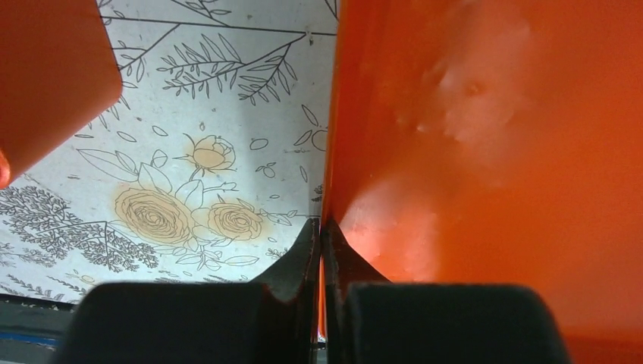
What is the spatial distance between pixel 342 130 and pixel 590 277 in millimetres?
145

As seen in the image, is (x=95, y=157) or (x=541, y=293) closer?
(x=95, y=157)

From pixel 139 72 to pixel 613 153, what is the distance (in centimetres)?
17.2

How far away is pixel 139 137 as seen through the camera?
13.2 centimetres

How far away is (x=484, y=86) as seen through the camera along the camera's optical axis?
0.349ft

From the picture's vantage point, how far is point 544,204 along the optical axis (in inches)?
5.31

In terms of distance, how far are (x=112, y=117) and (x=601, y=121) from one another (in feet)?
0.58

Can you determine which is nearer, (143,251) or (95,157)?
(95,157)

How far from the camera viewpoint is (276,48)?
0.343 ft

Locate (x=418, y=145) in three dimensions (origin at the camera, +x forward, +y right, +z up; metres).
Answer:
(0.123, 0.035, 0.015)

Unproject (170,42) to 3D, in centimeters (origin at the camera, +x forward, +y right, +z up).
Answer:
(10.6, -5.1, 4.7)

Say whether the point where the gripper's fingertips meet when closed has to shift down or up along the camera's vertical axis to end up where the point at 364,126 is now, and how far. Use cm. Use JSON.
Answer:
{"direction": "up", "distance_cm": 4.0}

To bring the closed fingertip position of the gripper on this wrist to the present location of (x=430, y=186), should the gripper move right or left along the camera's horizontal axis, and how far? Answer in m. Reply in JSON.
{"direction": "right", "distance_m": 0.044}

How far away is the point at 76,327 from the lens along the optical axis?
0.105ft

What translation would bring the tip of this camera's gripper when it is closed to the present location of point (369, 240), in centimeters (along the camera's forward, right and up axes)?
(0.9, 2.3, -0.8)

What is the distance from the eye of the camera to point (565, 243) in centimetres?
14.8

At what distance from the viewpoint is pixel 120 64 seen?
11.2 cm

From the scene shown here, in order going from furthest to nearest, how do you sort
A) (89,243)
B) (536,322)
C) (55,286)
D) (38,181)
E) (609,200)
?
1. (55,286)
2. (89,243)
3. (38,181)
4. (609,200)
5. (536,322)

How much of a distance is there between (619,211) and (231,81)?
0.16 metres

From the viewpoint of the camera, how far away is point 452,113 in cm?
11.3

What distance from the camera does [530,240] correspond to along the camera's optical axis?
14.9 cm

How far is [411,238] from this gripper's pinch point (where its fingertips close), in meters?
0.04

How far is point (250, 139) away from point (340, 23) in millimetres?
54

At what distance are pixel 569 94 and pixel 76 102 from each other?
0.15 meters

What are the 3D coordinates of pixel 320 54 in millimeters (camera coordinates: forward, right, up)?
(105, -1, 42)

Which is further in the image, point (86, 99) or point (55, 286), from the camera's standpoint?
point (55, 286)

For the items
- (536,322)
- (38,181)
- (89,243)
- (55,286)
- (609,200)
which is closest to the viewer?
(536,322)
